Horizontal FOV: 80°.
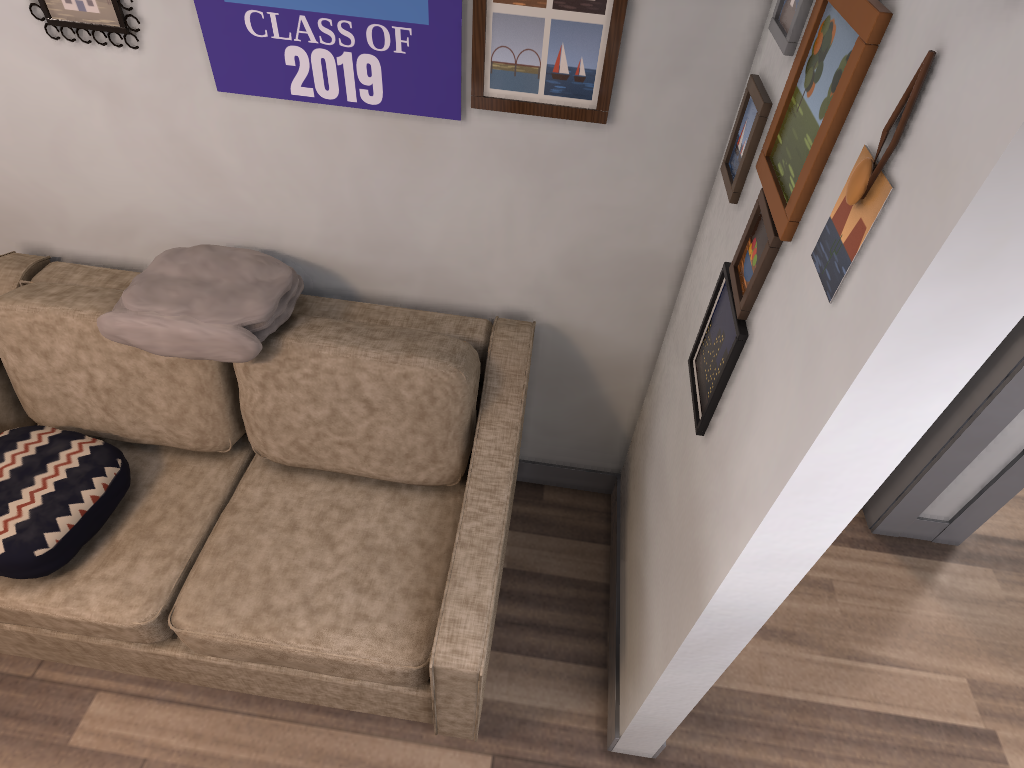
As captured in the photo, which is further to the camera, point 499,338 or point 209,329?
point 499,338

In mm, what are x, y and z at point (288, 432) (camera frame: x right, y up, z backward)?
(-660, -143, -1816)

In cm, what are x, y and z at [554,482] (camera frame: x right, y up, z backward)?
(17.3, -40.1, -250.6)

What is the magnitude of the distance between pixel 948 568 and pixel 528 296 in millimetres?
1972

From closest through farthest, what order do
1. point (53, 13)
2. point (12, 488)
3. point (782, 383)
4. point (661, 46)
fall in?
point (782, 383) < point (661, 46) < point (53, 13) < point (12, 488)

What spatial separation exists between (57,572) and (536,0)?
6.131 feet

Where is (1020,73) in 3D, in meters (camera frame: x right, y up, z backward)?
(0.434, 0.265, -0.525)

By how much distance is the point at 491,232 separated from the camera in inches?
68.60

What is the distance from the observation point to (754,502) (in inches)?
39.00

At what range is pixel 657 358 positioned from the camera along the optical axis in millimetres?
1991

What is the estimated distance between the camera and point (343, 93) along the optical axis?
1.51 metres

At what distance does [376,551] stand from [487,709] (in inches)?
25.18

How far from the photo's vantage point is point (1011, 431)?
201.6 cm

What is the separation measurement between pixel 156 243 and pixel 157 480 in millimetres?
735

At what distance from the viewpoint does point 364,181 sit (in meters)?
1.68

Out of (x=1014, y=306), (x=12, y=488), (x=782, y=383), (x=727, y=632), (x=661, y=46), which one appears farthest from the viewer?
(x=12, y=488)

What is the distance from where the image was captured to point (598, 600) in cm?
219.1

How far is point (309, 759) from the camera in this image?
1.79 m

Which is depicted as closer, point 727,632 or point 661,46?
point 727,632

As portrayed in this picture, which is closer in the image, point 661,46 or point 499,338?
point 661,46

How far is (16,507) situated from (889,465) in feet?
6.42

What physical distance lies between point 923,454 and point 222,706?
2.49m

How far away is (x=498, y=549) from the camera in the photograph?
1603mm
